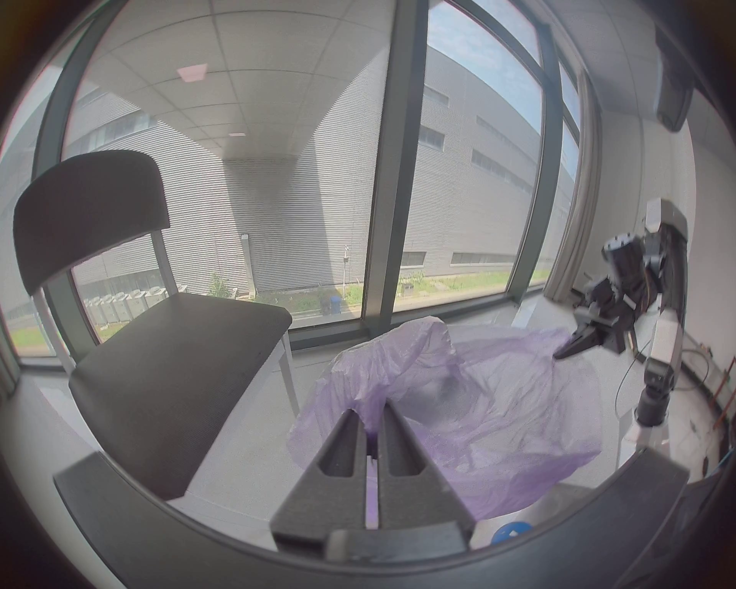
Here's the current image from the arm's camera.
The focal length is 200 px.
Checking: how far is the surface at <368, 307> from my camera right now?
941 mm

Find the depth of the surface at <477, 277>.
1320 mm

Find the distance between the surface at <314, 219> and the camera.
717 mm

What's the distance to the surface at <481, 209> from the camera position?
1037 mm

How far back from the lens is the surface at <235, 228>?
606 mm

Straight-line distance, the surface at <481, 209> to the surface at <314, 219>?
973 mm

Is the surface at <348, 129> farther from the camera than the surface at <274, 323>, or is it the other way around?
the surface at <348, 129>

